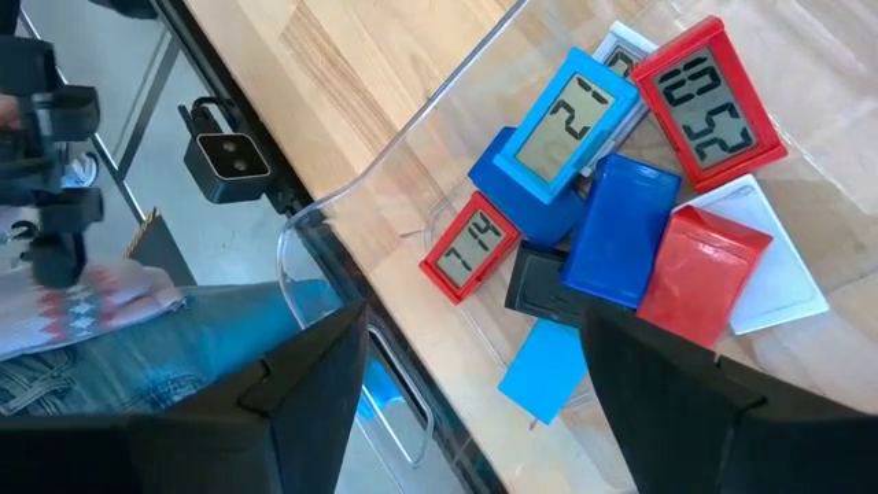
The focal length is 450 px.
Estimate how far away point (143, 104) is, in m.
1.98
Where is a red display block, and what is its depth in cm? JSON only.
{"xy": [711, 249], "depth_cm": 17.8}
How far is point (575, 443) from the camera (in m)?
0.27
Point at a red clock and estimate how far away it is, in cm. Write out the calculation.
Pixel: (690, 77)
Opposite edges: (672, 41), (739, 175)
Apparent size = √((739 − 672)² + (175 − 41)²) = 150 px
Actual size ≈ 6.1 cm
Depth = focal length × actual size / apparent size = 450 × 6.1 / 150 = 18.3 cm
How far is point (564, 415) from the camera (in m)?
0.27
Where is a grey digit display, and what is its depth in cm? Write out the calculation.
Pixel: (708, 115)
Opposite edges: (680, 63), (730, 156)
Apparent size = √((730 − 680)² + (156 − 63)²) = 106 px
Actual size ≈ 4.4 cm
Depth = focal length × actual size / apparent size = 450 × 4.4 / 106 = 18.7 cm
